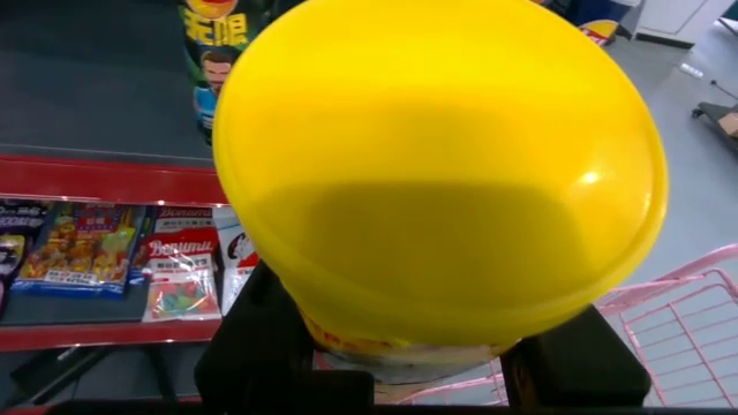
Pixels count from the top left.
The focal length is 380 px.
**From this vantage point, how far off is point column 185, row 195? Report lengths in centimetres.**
Approximately 37.1 centimetres.

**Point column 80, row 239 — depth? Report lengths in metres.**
Point column 80, row 239 sits about 0.669 metres away.

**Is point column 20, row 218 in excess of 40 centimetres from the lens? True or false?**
True

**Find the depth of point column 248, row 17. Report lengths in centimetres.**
Somewhere near 28.0 centimetres.

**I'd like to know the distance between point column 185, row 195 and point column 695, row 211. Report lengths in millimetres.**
The distance is about 2813 millimetres.

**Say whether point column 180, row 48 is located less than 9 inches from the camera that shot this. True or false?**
False

